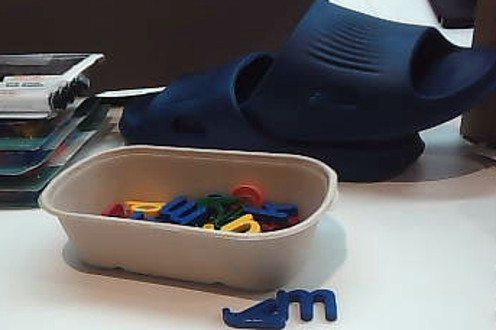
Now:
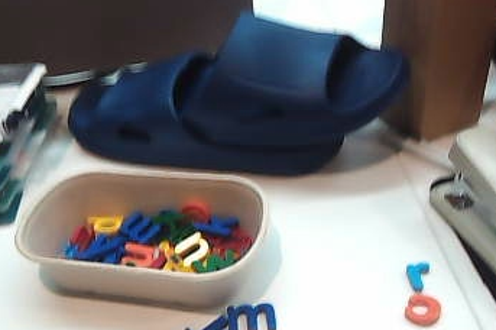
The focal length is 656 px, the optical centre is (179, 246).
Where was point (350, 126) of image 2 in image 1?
[435, 118]
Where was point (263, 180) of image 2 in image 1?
hidden
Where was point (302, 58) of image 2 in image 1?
[383, 43]
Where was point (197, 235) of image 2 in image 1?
[248, 216]
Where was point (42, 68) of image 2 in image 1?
[99, 56]
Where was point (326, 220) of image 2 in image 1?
[401, 220]
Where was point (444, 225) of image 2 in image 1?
out of view
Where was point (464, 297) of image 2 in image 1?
out of view
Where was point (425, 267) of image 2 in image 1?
out of view
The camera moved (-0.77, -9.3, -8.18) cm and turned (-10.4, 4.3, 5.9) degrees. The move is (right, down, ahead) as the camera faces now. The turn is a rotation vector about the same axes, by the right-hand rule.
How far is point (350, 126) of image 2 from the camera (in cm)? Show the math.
Match in image 1: (435, 118)
Lens distortion: small
Corrected for the turn = (435, 118) rotated by (10.4, -4.3, -5.9) degrees = (372, -31)
Disparity in y = -31 - 126 = -157 px
Pixels from centre = -31 - 246 = -277 px
Depth = (focal length * move down - pixels from centre * move ahead) / disparity = (656 * (-9.3) - (-277) * (-8.18)) / (-157) = (-6100.8 - 2265.86) / (-157) = -8366.66 / (-157) = 53.3 cm
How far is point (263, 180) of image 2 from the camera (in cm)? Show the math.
Match in image 1: hidden, so can't triangulate
Estimated depth ≈ 58.3 cm
